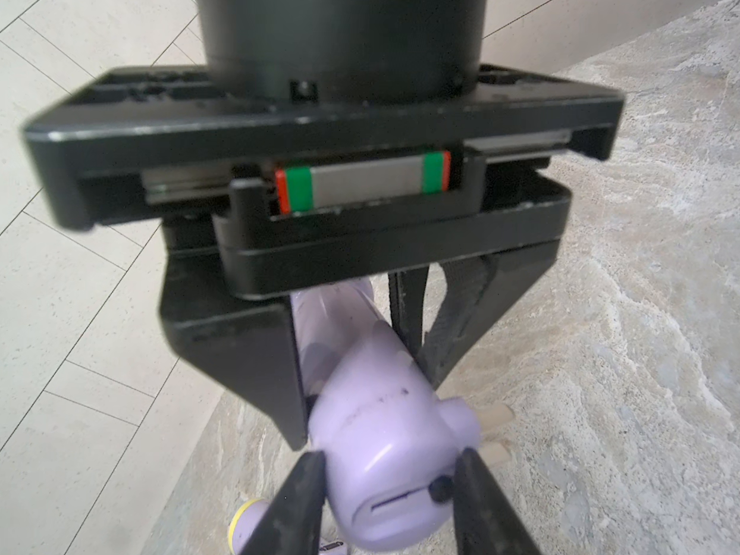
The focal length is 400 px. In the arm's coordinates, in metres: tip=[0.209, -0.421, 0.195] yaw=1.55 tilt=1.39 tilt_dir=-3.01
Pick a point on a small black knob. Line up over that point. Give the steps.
Small black knob: pixel (439, 490)
Where the gripper would land: (392, 462)
Error right in the image ≈ 0.003 m
Error up in the image ≈ -0.002 m
Image right, in the arm's axes = (cos(yaw), sin(yaw)) = (cos(1.55), sin(1.55)) = (0.021, 1.000)
Image up, in the arm's axes = (-sin(yaw), cos(yaw)) = (-1.000, 0.021)
Move = error right * image right + error up * image up = 0.003 * (0.021, 1.000) + (-0.002) * (-1.000, 0.021) = (0.002, 0.003) m
Goal = tip + move = (0.209, -0.421) + (0.002, 0.003) = (0.211, -0.418) m
Distance to move = sqrt(0.002^2 + 0.003^2) = 0.004 m
Already lined up (within 0.02 m)? 0.004 < 0.02, so yes
